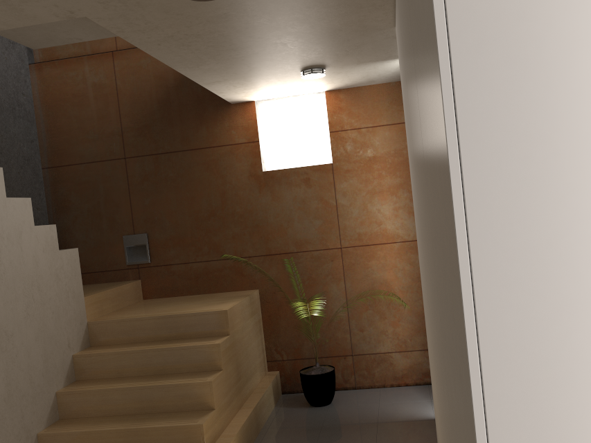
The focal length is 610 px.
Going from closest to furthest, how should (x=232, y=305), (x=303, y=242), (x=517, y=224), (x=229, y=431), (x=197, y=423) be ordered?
1. (x=517, y=224)
2. (x=197, y=423)
3. (x=229, y=431)
4. (x=232, y=305)
5. (x=303, y=242)

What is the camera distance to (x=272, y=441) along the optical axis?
4209 millimetres

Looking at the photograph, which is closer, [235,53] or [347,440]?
[235,53]

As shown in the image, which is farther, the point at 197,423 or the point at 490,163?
the point at 197,423

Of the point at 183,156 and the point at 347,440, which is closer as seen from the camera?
the point at 347,440

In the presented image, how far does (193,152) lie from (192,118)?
30 centimetres

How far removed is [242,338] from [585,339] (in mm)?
3693

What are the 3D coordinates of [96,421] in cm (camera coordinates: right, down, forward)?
(-124, 125, 383)

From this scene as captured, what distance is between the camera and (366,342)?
5.14 m

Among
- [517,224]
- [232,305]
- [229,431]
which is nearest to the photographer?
[517,224]

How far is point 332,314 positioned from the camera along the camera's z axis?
5181 mm

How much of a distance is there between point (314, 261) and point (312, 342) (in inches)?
27.3

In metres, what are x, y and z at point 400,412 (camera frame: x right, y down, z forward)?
(0.77, 1.41, 4.50)

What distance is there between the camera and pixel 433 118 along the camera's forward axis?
1.35 meters

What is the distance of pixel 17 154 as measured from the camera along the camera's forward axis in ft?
17.1

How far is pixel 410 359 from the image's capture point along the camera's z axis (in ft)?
16.7

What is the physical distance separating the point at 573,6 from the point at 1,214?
3.41 m

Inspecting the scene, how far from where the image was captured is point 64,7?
2662 mm

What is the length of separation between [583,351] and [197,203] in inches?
177

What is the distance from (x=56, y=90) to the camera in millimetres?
5512

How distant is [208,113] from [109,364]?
2.26m

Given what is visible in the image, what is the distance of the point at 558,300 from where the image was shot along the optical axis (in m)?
1.08

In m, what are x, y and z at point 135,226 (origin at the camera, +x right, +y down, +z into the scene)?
(-1.41, 0.05, 5.43)
